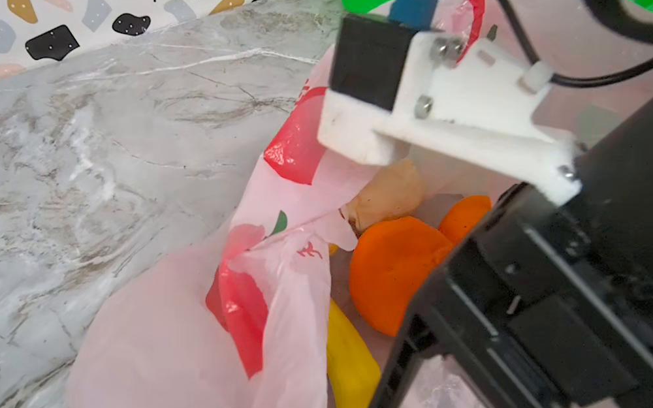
Compare the spot at pixel [574, 154] with the spot at pixel [91, 23]: which one is closer to the camera?
Answer:
The spot at pixel [574, 154].
Which is nearest the camera out of the spot at pixel [97, 83] and the spot at pixel [516, 151]?
Answer:
The spot at pixel [516, 151].
Could you work out the distance between the spot at pixel [56, 12] and the spot at pixel [91, 23]?
Answer:
39 mm.
From where the camera stands, is the spot at pixel [496, 259] or the spot at pixel [56, 12] closer?
Answer:
The spot at pixel [496, 259].
How far is the spot at pixel [241, 91] located from the spot at pixel [97, 83]?
Answer:
165 mm.
What's the range from the camera to the spot at pixel [241, 91]?
Answer:
479 mm.
I want to know how far the spot at pixel [574, 154] is from the spot at pixel [496, 259].
Answer:
46 mm.
